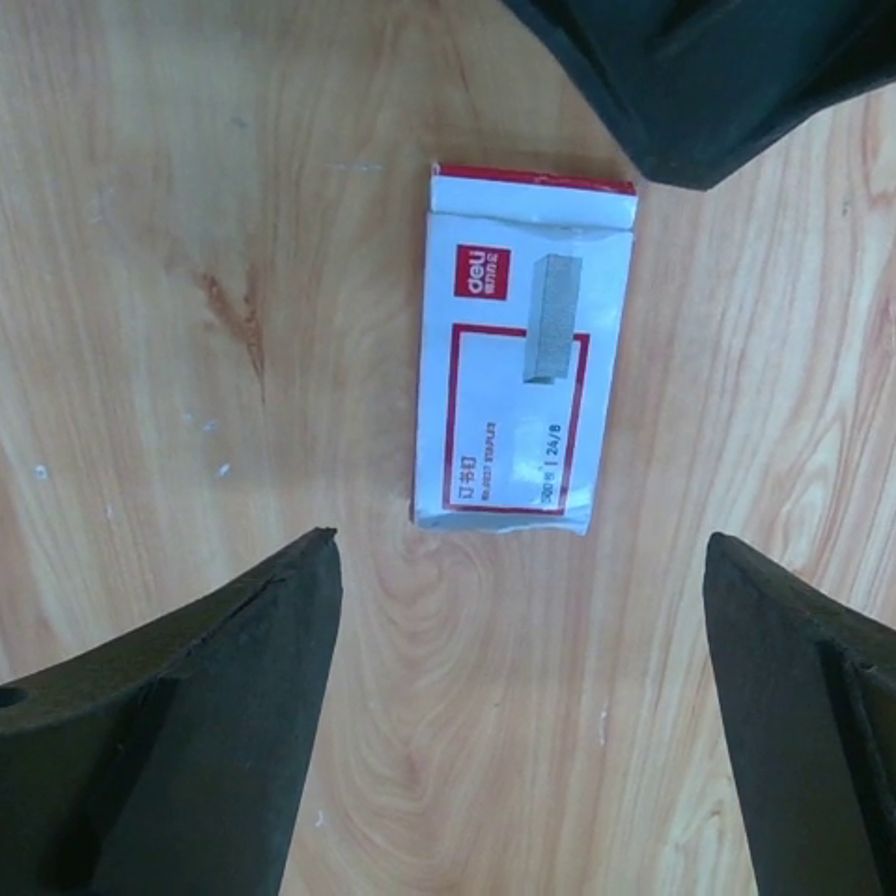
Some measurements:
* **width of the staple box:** 3.8cm
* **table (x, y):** [96, 280]
